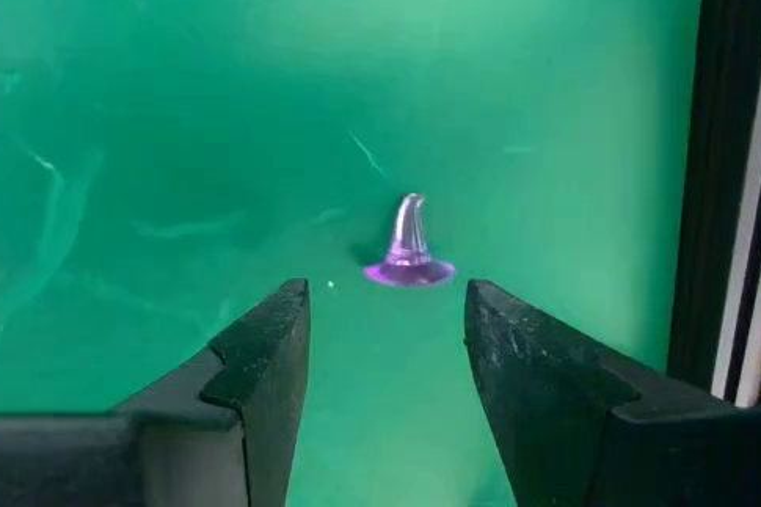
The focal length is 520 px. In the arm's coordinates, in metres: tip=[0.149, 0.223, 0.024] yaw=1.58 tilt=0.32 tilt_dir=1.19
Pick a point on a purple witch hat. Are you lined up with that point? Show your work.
Purple witch hat: pixel (405, 248)
Where the gripper would land: (362, 246)
Error right in the image ≈ 0.012 m
Error up in the image ≈ -0.002 m
Image right, in the arm's axes = (cos(yaw), sin(yaw)) = (cos(1.58), sin(1.58)) = (-0.009, 1.000)
Image up, in the arm's axes = (-sin(yaw), cos(yaw)) = (-1.000, -0.009)
Move = error right × image right + error up × image up = 0.012 × (-0.009, 1.000) + (-0.002) × (-1.000, -0.009) = (0.002, 0.012) m
Goal = tip + move = (0.149, 0.223) + (0.002, 0.012) = (0.151, 0.235) m
Length of the move = √(0.002² + 0.012²) = 0.012 m
Lined up (within 0.02 m)? 0.012 < 0.02, so yes
